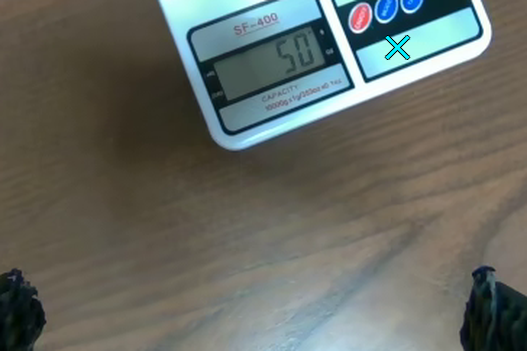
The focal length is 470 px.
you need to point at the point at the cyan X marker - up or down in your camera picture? up
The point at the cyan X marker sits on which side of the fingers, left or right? right
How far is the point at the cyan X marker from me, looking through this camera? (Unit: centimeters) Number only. 23.4
